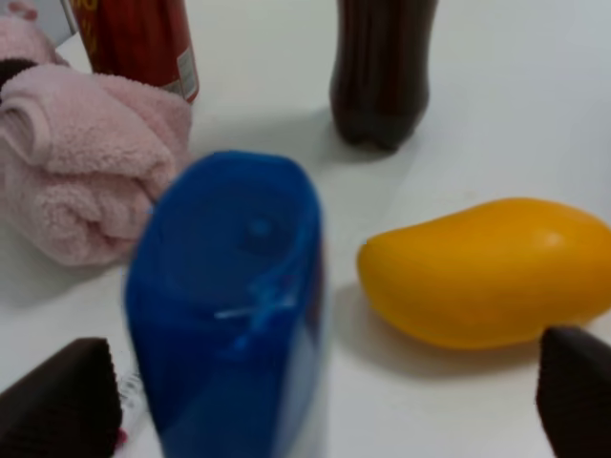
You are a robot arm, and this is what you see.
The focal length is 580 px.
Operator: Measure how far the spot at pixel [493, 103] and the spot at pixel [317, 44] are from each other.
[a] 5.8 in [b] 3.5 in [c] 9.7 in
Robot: [a]
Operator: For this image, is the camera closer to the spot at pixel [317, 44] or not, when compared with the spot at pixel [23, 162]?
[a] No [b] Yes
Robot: [a]
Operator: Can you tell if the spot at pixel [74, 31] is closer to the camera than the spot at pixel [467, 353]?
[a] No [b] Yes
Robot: [a]
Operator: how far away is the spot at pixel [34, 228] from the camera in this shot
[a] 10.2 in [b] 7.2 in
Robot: [a]
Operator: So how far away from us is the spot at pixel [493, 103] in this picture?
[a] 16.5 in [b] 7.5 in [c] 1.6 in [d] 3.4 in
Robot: [a]
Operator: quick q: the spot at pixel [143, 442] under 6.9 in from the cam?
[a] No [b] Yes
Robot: [a]
